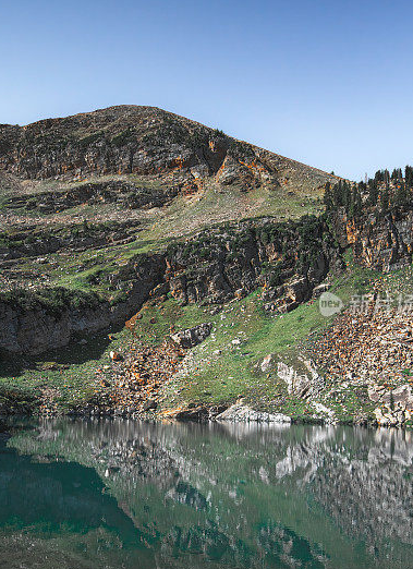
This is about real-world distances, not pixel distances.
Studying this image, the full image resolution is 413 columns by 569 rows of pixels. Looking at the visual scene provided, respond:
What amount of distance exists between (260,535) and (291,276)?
50.4 m

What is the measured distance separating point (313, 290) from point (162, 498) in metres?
45.4

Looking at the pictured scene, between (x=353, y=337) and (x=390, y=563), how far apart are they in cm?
3949

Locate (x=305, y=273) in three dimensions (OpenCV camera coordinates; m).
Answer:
(12.18, -1.32, 60.79)

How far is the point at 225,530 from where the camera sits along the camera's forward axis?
13.7 m

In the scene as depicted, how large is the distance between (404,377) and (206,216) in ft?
151

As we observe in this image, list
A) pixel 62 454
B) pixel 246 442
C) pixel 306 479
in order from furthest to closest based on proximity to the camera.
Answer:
pixel 246 442
pixel 62 454
pixel 306 479

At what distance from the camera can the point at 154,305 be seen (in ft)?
213

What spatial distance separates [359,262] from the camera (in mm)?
59548

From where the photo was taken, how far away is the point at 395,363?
145ft

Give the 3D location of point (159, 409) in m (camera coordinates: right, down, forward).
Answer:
(-4.54, 12.11, 46.65)

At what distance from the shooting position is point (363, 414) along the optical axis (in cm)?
4019

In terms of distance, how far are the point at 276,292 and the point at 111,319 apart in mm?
21205

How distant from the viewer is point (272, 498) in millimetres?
17227

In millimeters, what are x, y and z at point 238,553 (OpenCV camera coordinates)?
(779, 6630, 11815)

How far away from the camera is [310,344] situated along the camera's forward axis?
161 ft

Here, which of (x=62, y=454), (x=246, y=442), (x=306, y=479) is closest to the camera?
(x=306, y=479)

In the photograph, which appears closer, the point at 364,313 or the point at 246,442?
the point at 246,442

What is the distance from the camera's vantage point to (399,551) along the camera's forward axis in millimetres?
11950

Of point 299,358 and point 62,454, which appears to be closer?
point 62,454

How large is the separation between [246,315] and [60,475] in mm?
40327

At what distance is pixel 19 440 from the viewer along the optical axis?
3040 centimetres

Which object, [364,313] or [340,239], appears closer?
[364,313]
